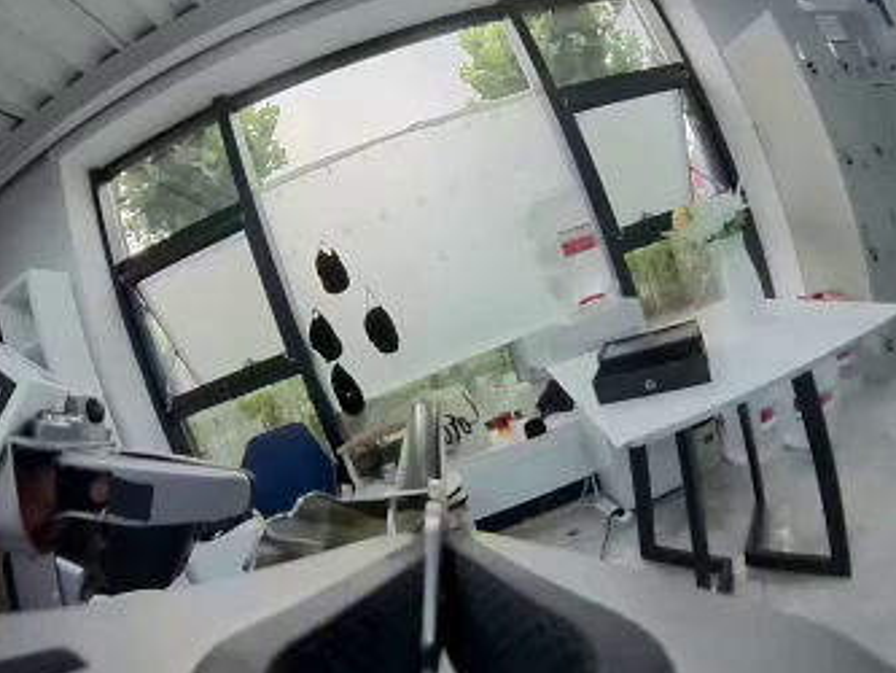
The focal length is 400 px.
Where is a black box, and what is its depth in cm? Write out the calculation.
Position in the image: (671, 359)
Edge pixels: (593, 377), (703, 349)
Size in pixels = √((703 - 593)² + (377 - 349)²) = 114 px
Actual size ≈ 23.3 cm
Distance from the camera = focal length × actual size / size in pixels = 400 × 23.3 / 114 = 81.8 cm
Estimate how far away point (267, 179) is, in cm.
205.0
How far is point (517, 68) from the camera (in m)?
2.047
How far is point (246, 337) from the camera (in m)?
2.087
